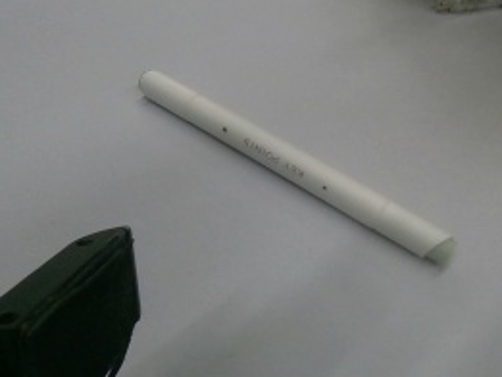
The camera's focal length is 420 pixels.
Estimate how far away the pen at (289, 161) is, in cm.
17.0
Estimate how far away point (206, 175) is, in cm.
16.6
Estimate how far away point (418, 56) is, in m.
0.234
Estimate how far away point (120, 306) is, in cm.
8.3
